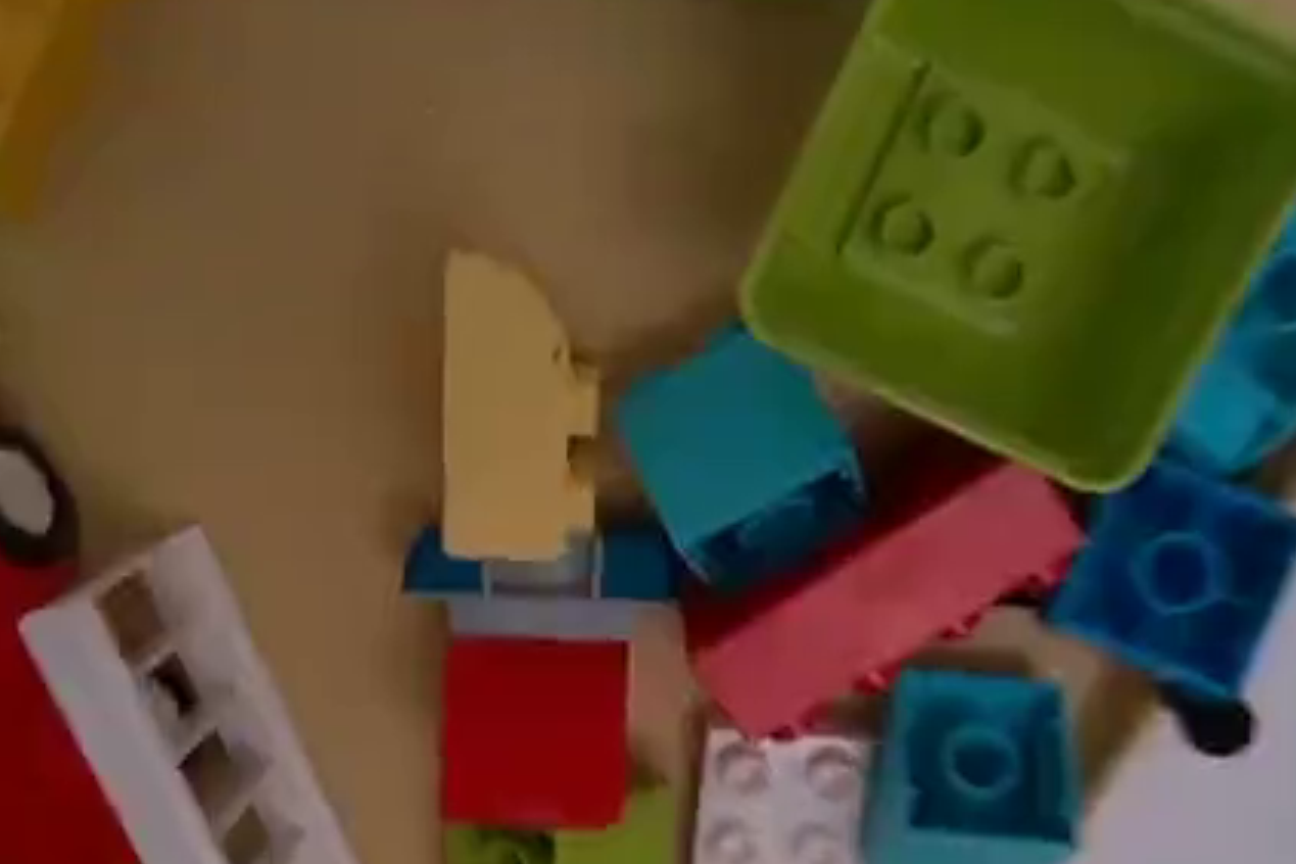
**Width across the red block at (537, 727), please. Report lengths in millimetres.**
33 millimetres

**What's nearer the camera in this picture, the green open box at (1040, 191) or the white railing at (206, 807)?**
The green open box, I think.

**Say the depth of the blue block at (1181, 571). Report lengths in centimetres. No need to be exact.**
Somewhere near 20 centimetres.

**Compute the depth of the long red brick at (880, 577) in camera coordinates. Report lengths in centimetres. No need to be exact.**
The camera is 20 centimetres from the long red brick at (880, 577).

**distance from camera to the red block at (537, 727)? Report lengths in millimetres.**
Close to 215 millimetres.

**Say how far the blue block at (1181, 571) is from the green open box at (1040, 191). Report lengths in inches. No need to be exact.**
3 inches or so.

